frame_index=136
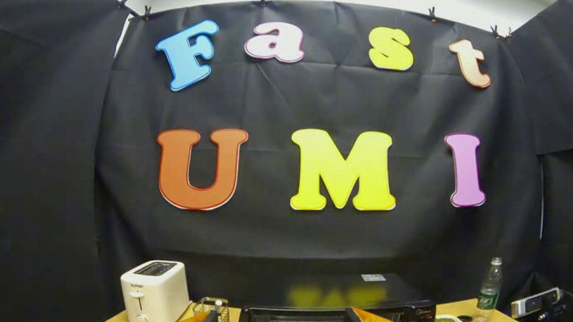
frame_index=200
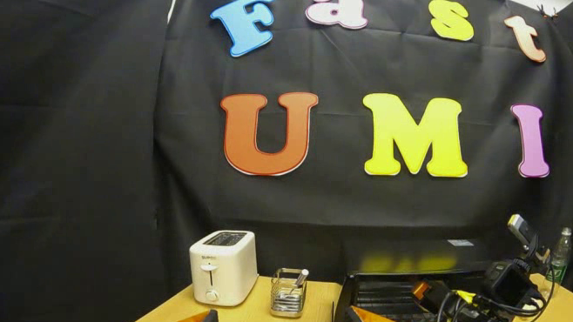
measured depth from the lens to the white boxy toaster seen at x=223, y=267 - 20.0 inches
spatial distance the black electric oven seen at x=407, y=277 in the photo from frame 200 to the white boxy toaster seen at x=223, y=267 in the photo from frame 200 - 14.0 inches
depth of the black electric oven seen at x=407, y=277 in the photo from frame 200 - 12.5 inches
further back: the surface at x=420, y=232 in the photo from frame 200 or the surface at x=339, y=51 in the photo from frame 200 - the surface at x=339, y=51 in the photo from frame 200
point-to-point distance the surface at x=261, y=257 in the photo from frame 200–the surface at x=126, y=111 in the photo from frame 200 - 24.8 inches
